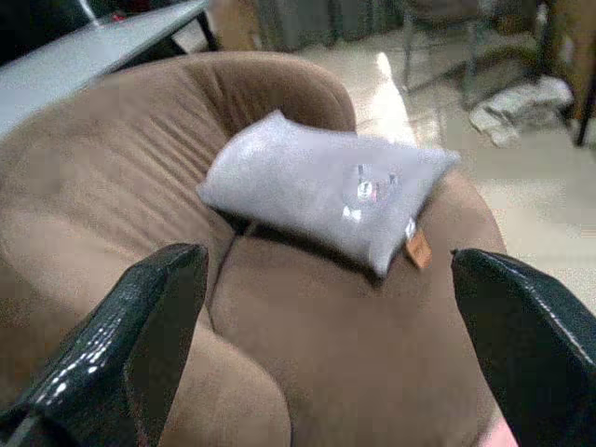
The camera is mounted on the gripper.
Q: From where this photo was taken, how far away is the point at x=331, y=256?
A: 63.2 centimetres
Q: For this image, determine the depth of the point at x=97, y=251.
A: 49.5 centimetres
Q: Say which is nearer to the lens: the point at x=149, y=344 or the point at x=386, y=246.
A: the point at x=149, y=344
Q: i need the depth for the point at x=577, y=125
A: 124.3 centimetres
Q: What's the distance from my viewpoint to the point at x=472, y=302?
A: 9.7 centimetres
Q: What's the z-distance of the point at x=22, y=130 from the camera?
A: 59.0 centimetres
